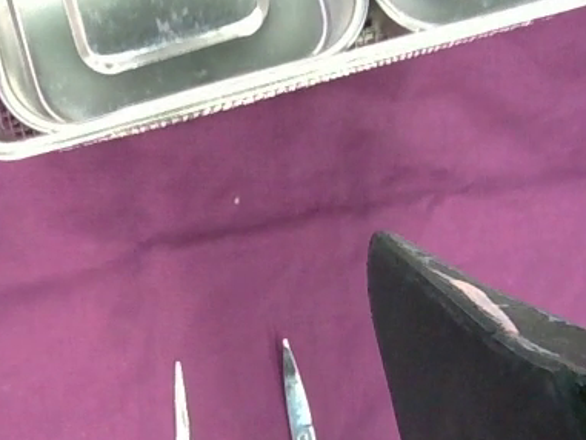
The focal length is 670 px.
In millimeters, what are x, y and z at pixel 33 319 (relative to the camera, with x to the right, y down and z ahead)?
(-124, 48, 306)

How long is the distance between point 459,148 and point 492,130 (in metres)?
0.019

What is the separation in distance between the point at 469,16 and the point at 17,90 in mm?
216

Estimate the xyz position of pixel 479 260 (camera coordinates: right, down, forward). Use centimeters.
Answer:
(8.6, 1.8, 33.7)

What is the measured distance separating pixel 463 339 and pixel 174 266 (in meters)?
0.226

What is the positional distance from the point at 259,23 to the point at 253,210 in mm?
90

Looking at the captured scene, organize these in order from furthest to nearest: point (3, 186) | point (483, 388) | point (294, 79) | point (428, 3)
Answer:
point (428, 3) > point (3, 186) > point (294, 79) > point (483, 388)

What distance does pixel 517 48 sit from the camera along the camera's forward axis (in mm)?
339

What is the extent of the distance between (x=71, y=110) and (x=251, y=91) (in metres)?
0.099

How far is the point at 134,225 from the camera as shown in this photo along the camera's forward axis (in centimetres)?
31.3

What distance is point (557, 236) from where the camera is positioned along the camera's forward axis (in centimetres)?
34.2

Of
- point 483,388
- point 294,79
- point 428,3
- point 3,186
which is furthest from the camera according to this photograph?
point 428,3

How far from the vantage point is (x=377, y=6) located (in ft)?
0.932

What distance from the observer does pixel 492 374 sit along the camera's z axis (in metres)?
0.097

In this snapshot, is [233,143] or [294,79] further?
[233,143]

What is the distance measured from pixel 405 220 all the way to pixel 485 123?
61 millimetres

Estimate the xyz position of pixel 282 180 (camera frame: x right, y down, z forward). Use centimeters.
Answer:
(-0.6, -1.9, 32.3)

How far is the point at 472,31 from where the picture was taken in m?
0.269

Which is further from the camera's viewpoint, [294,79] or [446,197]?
[446,197]

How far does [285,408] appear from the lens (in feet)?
1.067

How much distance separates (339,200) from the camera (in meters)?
0.327

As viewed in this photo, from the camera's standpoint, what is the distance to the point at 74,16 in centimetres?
30.3
